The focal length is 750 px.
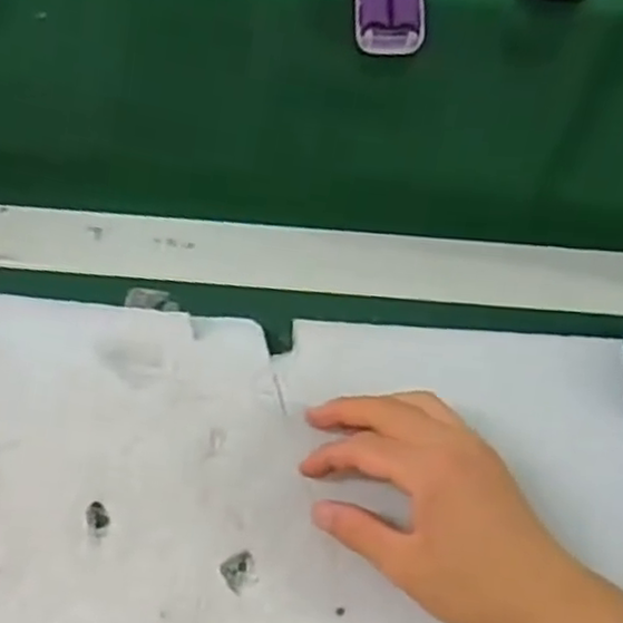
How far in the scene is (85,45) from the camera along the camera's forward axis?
1.951 ft

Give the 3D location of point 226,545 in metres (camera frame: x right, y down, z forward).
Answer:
(-0.042, 0.115, 0.356)

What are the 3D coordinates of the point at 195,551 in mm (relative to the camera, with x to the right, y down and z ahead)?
(-57, 118, 354)

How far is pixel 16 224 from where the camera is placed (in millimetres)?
442

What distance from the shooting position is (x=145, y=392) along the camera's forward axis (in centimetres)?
38.7

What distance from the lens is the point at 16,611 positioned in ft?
1.086

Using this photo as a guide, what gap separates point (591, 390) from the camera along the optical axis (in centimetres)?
40.0

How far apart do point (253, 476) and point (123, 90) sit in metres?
0.373

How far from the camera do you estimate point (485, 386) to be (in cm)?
40.1

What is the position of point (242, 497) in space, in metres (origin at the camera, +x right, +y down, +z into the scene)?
(-0.035, 0.094, 0.367)

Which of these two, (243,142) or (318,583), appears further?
(243,142)

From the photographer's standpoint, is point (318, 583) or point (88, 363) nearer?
point (318, 583)

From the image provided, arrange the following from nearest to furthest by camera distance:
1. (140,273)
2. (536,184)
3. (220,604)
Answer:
(220,604), (140,273), (536,184)

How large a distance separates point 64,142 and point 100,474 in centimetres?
33.3

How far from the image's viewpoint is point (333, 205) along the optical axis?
647 millimetres

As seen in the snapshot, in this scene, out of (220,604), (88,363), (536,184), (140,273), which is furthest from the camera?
(536,184)

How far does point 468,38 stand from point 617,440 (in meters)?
0.342

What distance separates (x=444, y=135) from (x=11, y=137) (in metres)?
0.335

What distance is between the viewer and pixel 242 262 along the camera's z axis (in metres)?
0.428

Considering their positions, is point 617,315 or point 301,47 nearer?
point 617,315

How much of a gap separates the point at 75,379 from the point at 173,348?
5.4cm

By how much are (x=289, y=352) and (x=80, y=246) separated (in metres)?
0.140

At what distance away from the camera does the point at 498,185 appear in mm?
603
